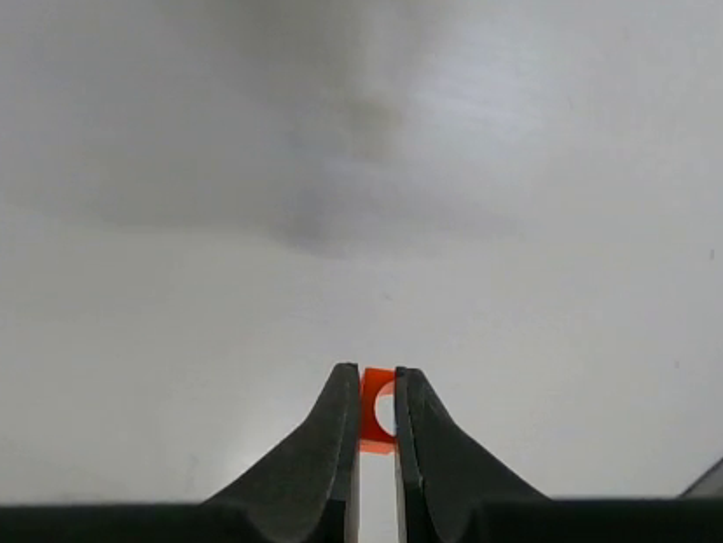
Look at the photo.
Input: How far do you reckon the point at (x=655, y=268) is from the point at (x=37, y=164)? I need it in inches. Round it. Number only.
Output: 7
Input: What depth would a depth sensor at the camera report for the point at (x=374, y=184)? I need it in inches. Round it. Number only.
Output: 8
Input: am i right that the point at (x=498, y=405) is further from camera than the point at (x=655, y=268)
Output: Yes
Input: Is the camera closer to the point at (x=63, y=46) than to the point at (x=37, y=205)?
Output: Yes
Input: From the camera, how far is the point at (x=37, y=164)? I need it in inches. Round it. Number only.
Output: 7
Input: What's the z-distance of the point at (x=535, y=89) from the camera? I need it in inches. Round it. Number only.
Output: 7
